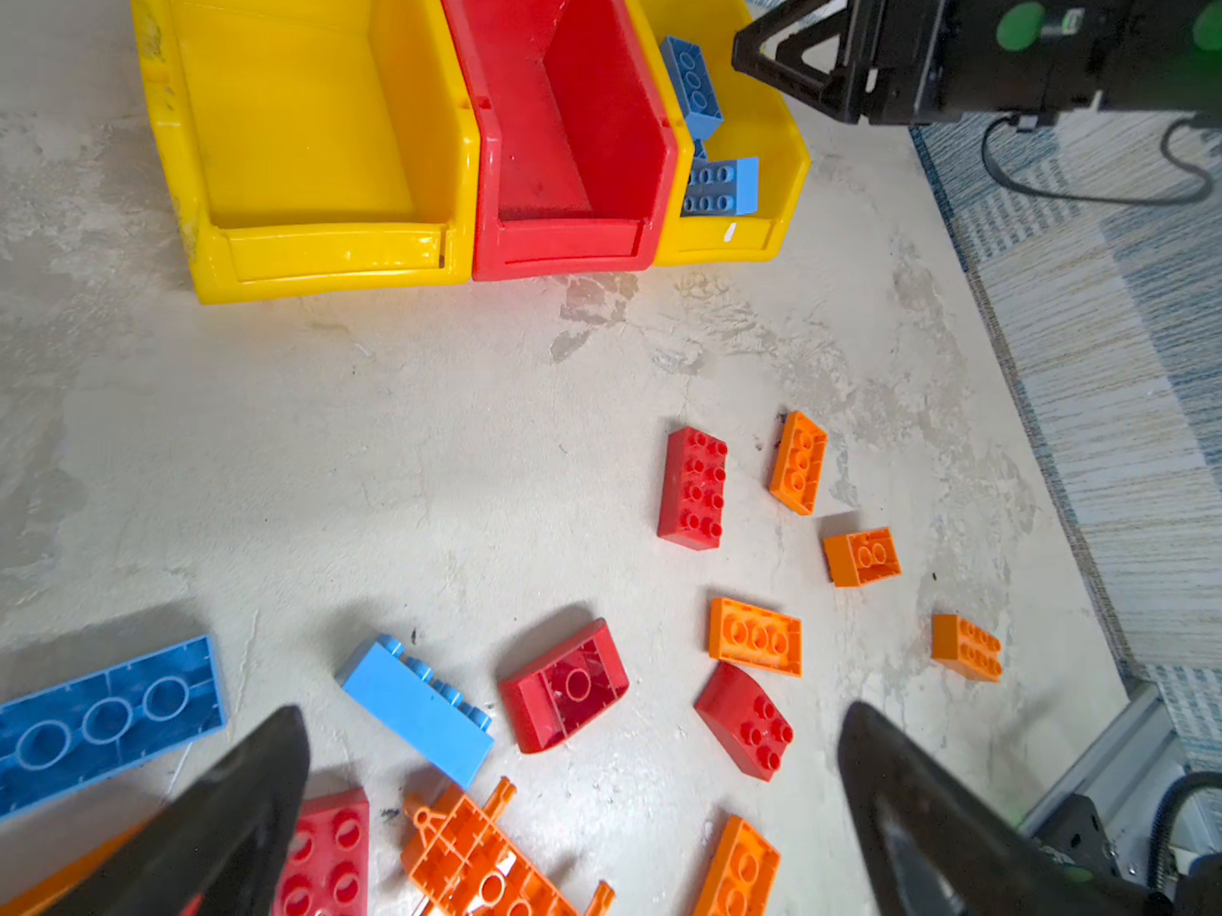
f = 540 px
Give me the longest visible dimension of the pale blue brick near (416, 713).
66 millimetres end to end.

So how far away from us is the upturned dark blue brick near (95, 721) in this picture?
Somewhere near 179 millimetres.

